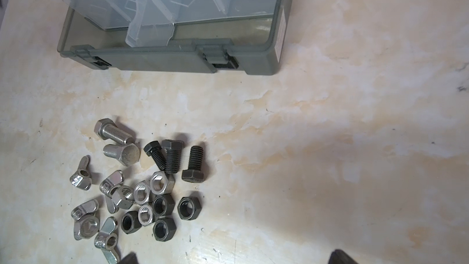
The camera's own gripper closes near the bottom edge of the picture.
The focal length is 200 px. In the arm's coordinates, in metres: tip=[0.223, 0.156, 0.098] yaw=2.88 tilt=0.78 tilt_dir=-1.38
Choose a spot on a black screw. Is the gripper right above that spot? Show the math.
Black screw: pixel (173, 146)
Spot straight below the gripper: (271, 232)
Offset right in the image ≈ -0.093 m
Offset up in the image ≈ 0.078 m
Image right, in the arm's axes = (cos(yaw), sin(yaw)) = (cos(2.88), sin(2.88)) = (-0.966, 0.259)
Image up, in the arm's axes = (-sin(yaw), cos(yaw)) = (-0.259, -0.966)
Move = offset right × image right + offset up × image up = -0.093 × (-0.966, 0.259) + 0.078 × (-0.259, -0.966) = (0.070, -0.099) m
New position = tip + move = (0.223, 0.156) + (0.070, -0.099) = (0.293, 0.057) m
Distance to move = √(0.070² + (-0.099)²) = 0.121 m
Lined up (within 0.02 m)? 0.121 ≥ 0.02, so no
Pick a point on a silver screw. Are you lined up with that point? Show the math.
Silver screw: pixel (124, 153)
Spot straight below the gripper: (271, 232)
Offset right in the image ≈ -0.173 m
Offset up in the image ≈ 0.079 m
Image right, in the arm's axes = (cos(yaw), sin(yaw)) = (cos(2.88), sin(2.88)) = (-0.966, 0.259)
Image up, in the arm's axes = (-sin(yaw), cos(yaw)) = (-0.259, -0.966)
Move = offset right × image right + offset up × image up = -0.173 × (-0.966, 0.259) + 0.079 × (-0.259, -0.966) = (0.147, -0.121) m
New position = tip + move = (0.223, 0.156) + (0.147, -0.121) = (0.370, 0.035) m
Distance to move = √(0.147² + (-0.121)²) = 0.190 m
Lined up (within 0.02 m)? 0.190 ≥ 0.02, so no
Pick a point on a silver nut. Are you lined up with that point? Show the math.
Silver nut: pixel (163, 181)
Spot straight below the gripper: (271, 232)
Offset right in the image ≈ -0.121 m
Offset up in the image ≈ 0.046 m
Image right, in the arm's axes = (cos(yaw), sin(yaw)) = (cos(2.88), sin(2.88)) = (-0.966, 0.259)
Image up, in the arm's axes = (-sin(yaw), cos(yaw)) = (-0.259, -0.966)
Move = offset right × image right + offset up × image up = -0.121 × (-0.966, 0.259) + 0.046 × (-0.259, -0.966) = (0.105, -0.076) m
New position = tip + move = (0.223, 0.156) + (0.105, -0.076) = (0.328, 0.080) m
Distance to move = √(0.105² + (-0.076)²) = 0.130 m
Lined up (within 0.02 m)? 0.130 ≥ 0.02, so no
